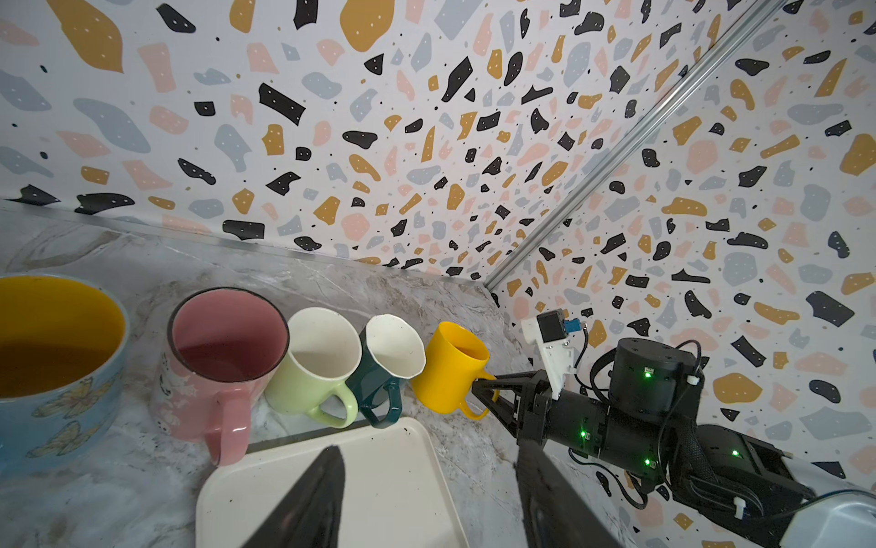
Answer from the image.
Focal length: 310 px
**Facing the camera, which way do I nudge the blue butterfly mug at pixel (77, 343) so it gets nearer the yellow mug at pixel (457, 355), my left or right?**
left

**Seen from the camera, does reaching the blue butterfly mug at pixel (77, 343) from its right put the hand between the yellow mug at pixel (457, 355) and the blue butterfly mug at pixel (77, 343)?**
yes

**Dragging the pink mug at pixel (226, 345) to the right in the image: toward the centre or away from the centre?**
toward the centre

